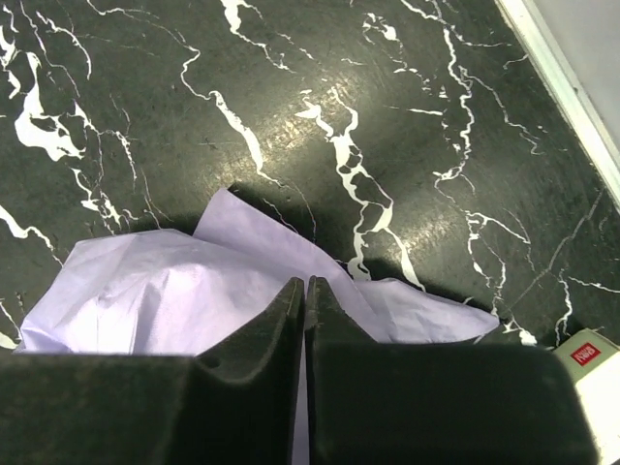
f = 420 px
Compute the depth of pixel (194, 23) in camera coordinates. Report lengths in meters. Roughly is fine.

0.22m

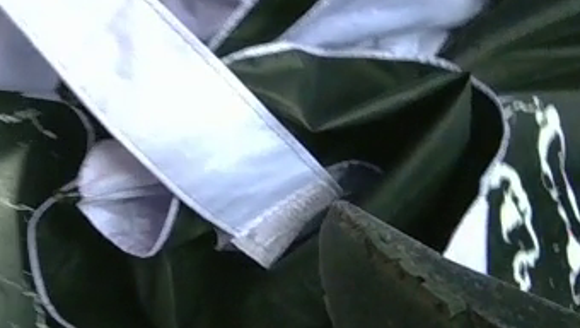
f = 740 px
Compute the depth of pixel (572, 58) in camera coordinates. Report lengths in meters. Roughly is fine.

0.22m

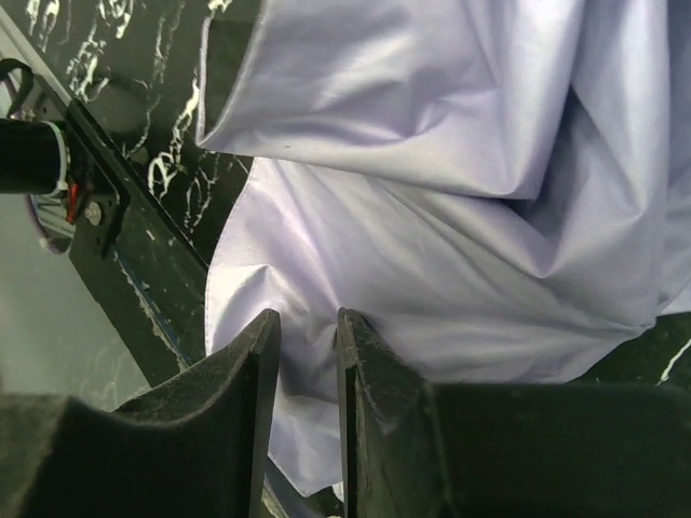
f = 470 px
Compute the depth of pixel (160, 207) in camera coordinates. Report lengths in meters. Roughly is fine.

0.34m

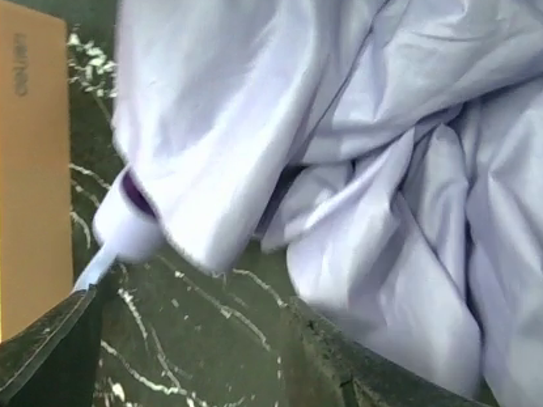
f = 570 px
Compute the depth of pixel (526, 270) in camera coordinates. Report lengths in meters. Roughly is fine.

0.13m

